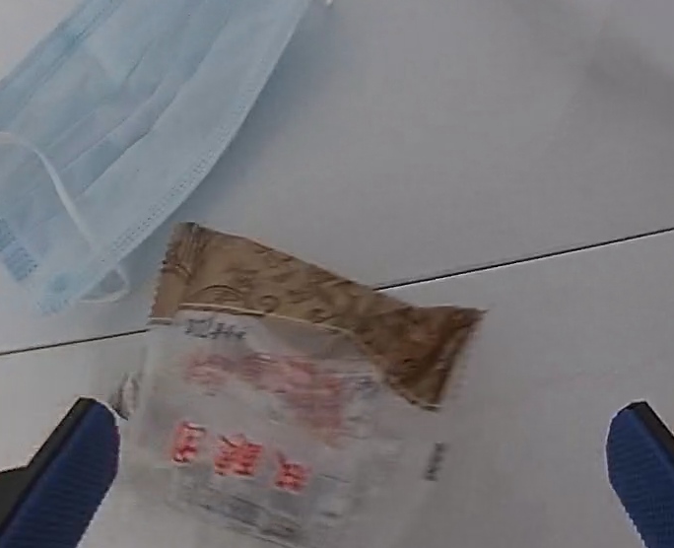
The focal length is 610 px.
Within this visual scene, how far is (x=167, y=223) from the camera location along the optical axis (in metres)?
0.191

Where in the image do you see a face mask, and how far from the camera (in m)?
(137, 98), 0.198 m

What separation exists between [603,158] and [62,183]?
0.182m

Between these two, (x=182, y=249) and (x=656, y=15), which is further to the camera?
(x=656, y=15)

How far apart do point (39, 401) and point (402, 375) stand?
11.5cm

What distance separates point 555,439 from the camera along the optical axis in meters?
0.161

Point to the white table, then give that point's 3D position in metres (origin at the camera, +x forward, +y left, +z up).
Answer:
[570, 98], at (0.195, -0.081, 0.061)

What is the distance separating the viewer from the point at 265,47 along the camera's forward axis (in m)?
0.197

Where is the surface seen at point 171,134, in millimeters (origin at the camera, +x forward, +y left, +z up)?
(193, 55, 46)

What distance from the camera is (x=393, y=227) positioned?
18.5cm

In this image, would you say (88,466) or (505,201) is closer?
(88,466)

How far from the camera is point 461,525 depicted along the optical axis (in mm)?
156

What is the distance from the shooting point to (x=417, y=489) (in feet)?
0.525

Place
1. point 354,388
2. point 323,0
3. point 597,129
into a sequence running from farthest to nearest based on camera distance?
point 323,0, point 597,129, point 354,388

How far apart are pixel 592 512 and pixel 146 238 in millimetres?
157

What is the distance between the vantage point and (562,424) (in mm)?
162

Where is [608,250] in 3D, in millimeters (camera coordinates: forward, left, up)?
(177, -85, 7)

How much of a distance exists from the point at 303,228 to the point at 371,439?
0.067m

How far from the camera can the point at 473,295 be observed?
176mm
